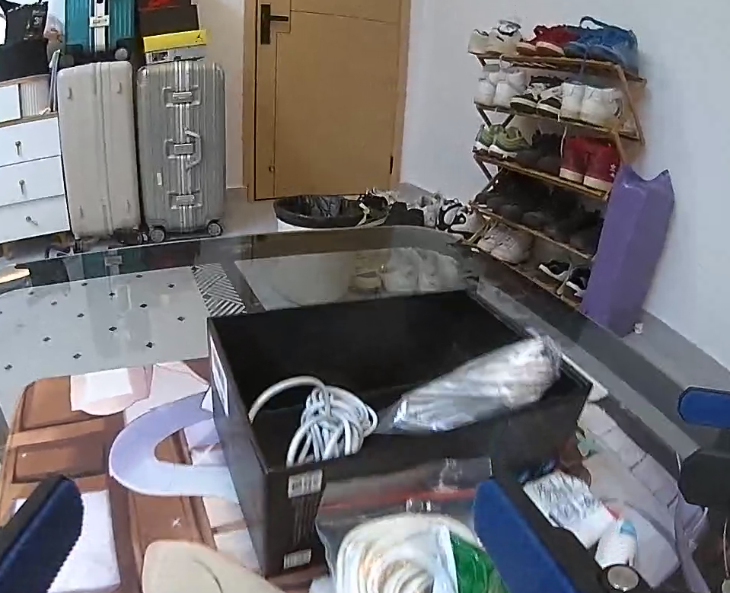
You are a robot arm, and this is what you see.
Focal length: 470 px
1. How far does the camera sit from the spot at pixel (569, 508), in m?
0.211 m
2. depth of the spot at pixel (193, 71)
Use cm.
154.4 cm
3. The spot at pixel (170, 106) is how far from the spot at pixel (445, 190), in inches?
56.8 in
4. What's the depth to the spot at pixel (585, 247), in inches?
57.8 in
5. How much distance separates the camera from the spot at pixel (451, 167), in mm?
2353 mm
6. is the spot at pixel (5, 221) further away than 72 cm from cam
Yes
